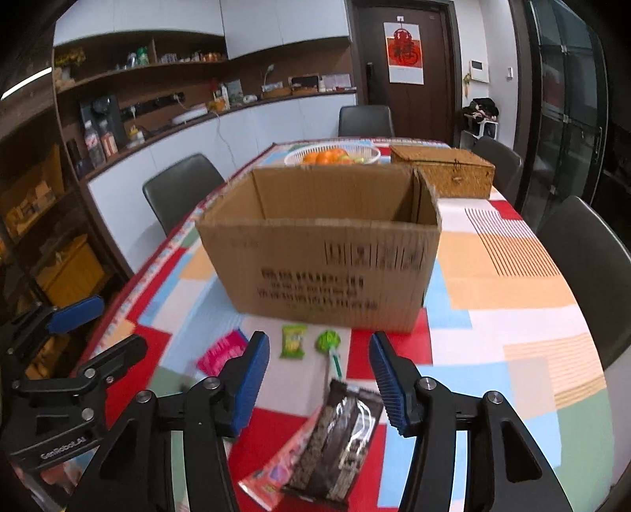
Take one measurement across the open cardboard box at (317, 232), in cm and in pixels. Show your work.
True span ≈ 20.3 cm
Opposite edges: (309, 323), (324, 164)
Span in the image = sqrt((324 - 309)^2 + (323 - 164)^2) = 160 px
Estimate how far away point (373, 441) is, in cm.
18.5
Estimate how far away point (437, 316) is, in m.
0.282
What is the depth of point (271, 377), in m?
0.250
